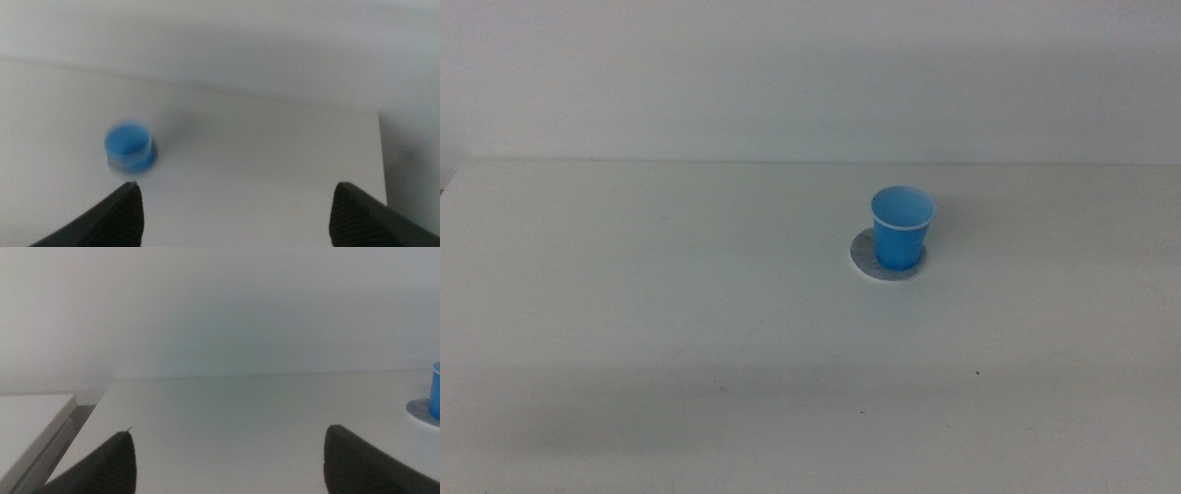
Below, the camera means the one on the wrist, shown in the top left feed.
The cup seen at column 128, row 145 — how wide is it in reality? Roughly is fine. 7 cm
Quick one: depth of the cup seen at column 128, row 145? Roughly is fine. 51 cm
